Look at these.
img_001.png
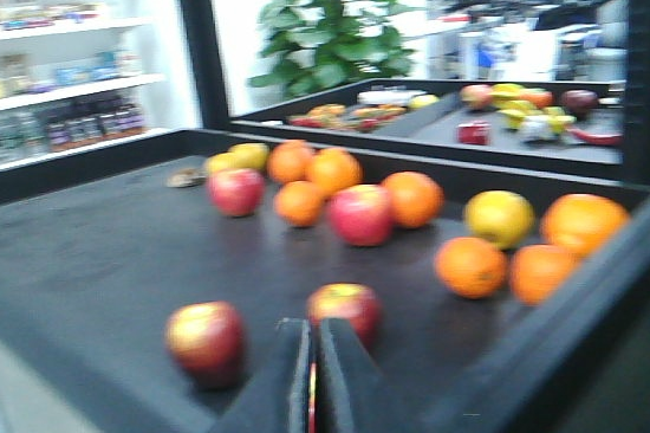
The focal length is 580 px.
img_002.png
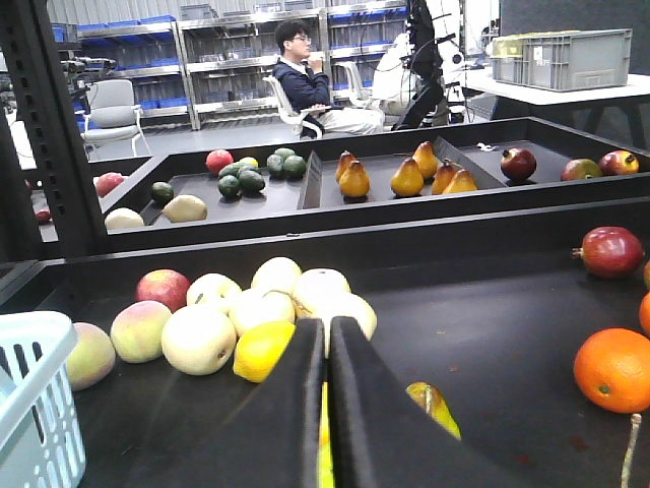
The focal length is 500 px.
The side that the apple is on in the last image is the right.
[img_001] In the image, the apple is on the left.
